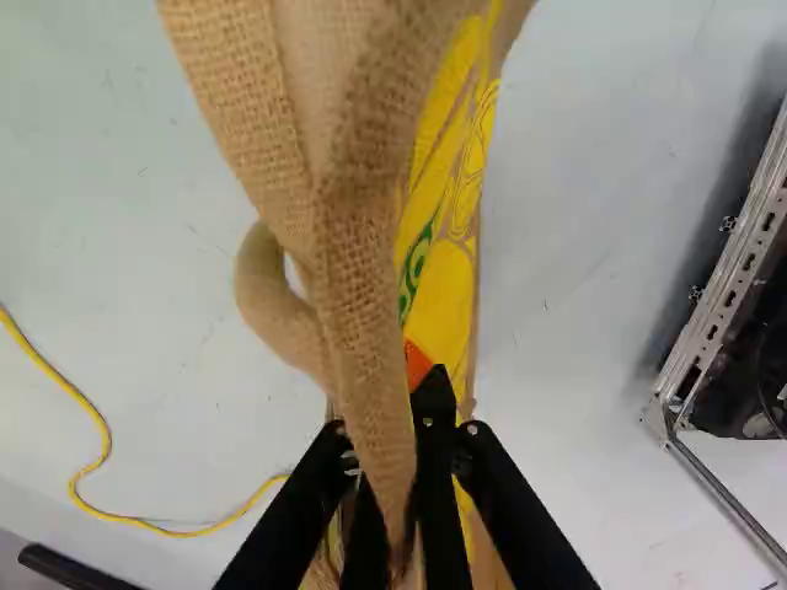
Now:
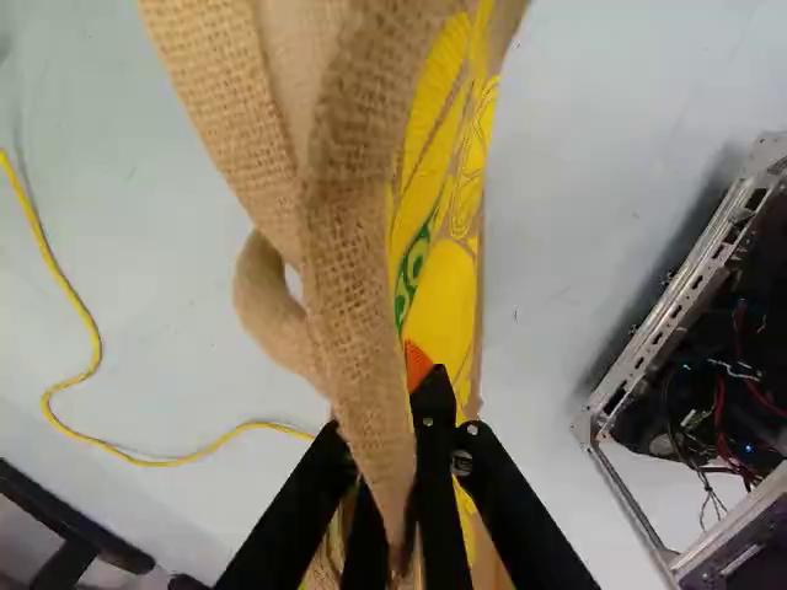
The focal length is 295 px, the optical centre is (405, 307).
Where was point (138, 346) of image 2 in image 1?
[141, 420]
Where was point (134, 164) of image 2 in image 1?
[81, 230]
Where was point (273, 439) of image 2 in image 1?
hidden
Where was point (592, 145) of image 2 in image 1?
[602, 80]
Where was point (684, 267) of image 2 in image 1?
[747, 205]
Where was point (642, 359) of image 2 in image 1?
[715, 327]
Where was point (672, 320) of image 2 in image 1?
[744, 273]
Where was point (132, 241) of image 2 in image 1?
[103, 313]
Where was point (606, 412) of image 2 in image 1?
[681, 397]
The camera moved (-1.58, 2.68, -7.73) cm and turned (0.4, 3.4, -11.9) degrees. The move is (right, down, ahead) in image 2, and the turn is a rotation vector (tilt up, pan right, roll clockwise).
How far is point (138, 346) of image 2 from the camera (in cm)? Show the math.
In image 1: (141, 420)
Lens distortion: small
With the camera's turn undone = (141, 420) rotated by (-0.4, -3.4, 11.9) degrees = (88, 367)
Parallax in x = 88 − 138 = -50 px
Pixels from centre = 88 − 405 = -317 px
Depth = (focal length × move right − pixels from centre × move ahead) / parallax = (295 × (-1.58) − (-317) × (-7.73)) / (-50) = (-466.1 − 2450.41) / (-50) = -2916.51 / (-50) = 58.3 cm
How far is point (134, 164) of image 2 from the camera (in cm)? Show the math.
In image 1: (81, 230)
Lens distortion: too large to triangulate
Estimated depth ≈ 43.5 cm
